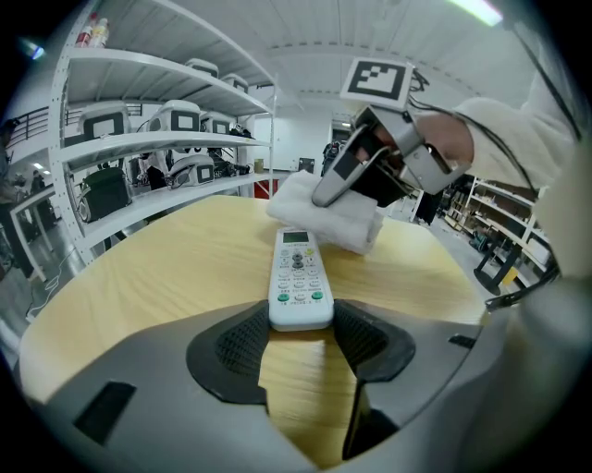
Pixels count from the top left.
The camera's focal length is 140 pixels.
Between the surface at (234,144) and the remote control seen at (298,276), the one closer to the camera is the remote control seen at (298,276).
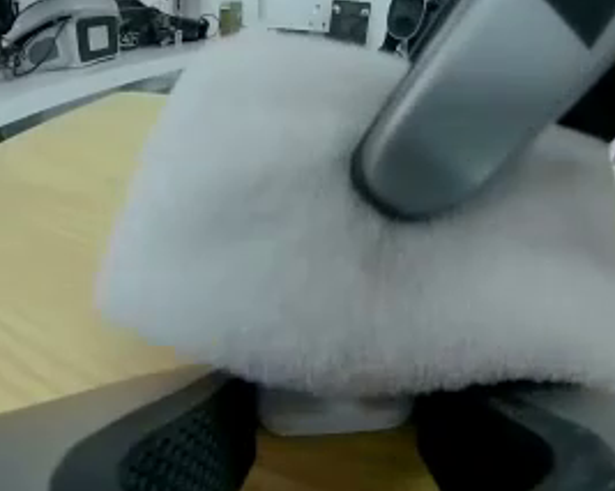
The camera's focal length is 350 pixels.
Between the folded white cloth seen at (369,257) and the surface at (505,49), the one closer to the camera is the surface at (505,49).
